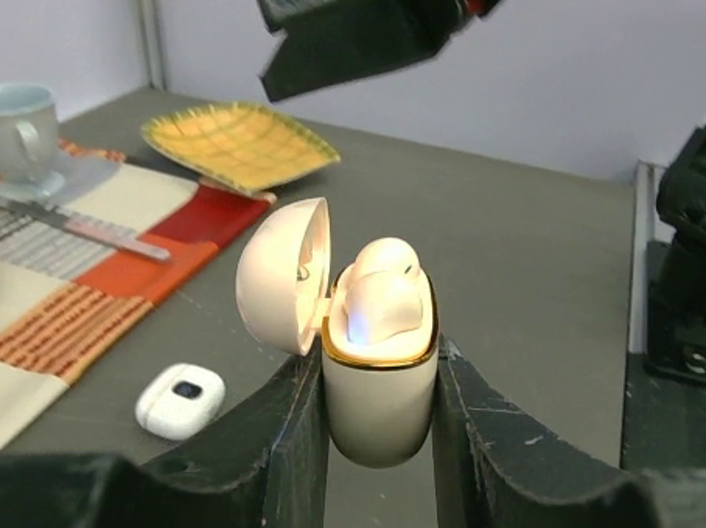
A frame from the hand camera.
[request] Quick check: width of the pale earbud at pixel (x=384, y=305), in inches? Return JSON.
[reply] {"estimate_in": 0.5}
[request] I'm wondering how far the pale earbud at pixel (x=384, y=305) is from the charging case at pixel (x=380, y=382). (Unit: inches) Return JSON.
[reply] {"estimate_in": 0.5}
